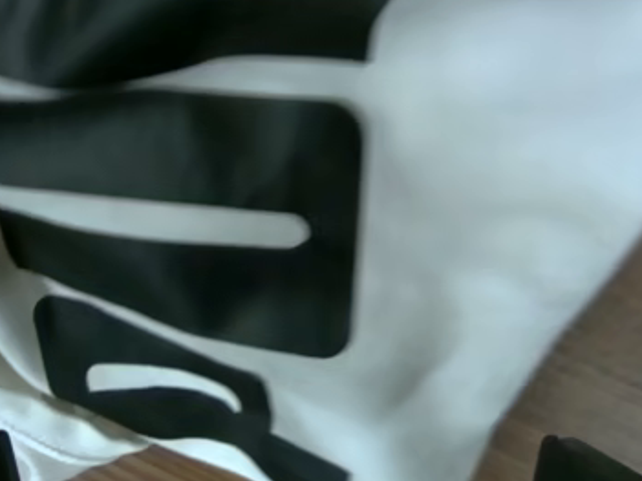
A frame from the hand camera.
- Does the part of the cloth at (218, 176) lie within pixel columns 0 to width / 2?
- yes
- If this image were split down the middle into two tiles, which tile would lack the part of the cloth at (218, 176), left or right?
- right
